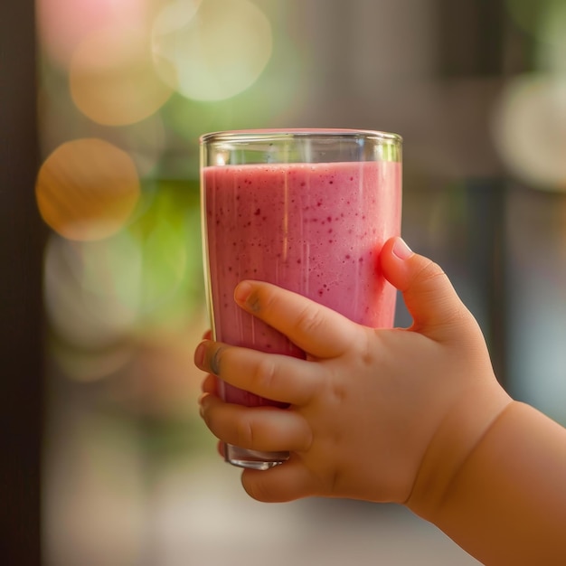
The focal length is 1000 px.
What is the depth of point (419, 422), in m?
0.301
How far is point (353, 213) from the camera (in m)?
0.302
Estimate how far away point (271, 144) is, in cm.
30.0
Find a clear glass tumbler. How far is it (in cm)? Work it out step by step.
Pixel: (296, 232)
Opposite edges: (231, 460), (325, 129)
Apparent size = √((325 - 231)² + (460 - 129)²) = 344 px
True size ≈ 10.4 cm
Distance = focal length · true size / apparent size = 1000 · 10.4 / 344 = 30.2 cm
